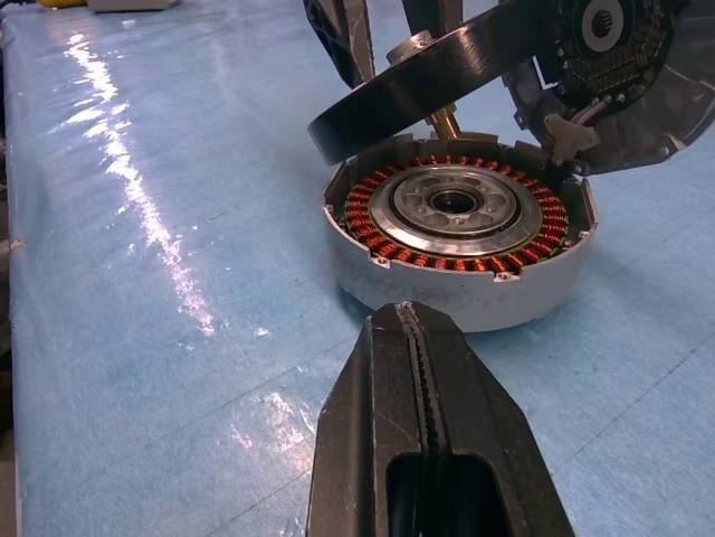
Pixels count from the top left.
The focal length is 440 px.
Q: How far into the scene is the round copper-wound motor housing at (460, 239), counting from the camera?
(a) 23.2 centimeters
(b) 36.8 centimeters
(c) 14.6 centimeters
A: (c)
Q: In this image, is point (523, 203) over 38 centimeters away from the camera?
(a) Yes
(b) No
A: (b)
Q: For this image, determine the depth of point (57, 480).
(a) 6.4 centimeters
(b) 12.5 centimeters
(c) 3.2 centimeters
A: (b)
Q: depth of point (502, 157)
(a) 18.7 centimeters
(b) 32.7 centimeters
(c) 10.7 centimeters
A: (a)
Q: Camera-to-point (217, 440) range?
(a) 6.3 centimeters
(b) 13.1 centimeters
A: (b)
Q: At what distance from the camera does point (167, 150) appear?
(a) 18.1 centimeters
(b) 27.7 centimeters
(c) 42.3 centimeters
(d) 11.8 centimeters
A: (b)
